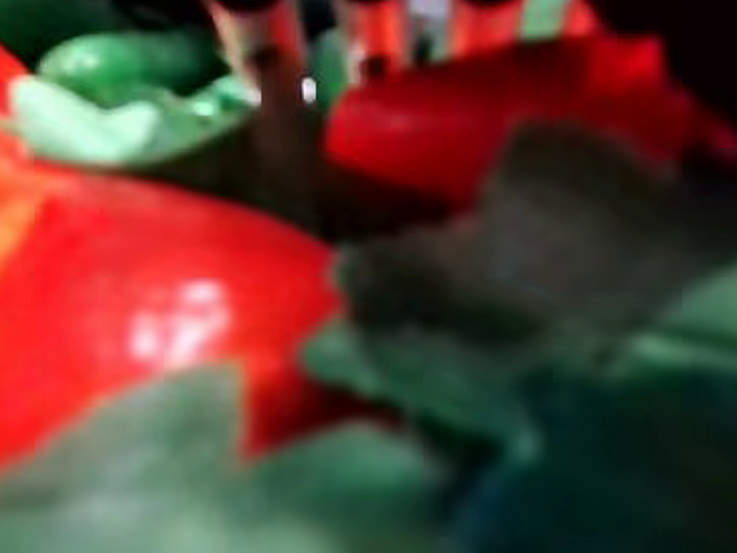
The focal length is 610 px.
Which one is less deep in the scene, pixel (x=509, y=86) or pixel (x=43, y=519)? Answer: pixel (x=43, y=519)
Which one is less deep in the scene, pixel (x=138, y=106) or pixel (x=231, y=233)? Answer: pixel (x=231, y=233)
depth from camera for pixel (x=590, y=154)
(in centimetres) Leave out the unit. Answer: 5.6
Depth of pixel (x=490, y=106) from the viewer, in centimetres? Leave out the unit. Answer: 7.1
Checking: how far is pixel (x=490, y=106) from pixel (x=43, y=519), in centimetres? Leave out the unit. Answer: 5.8
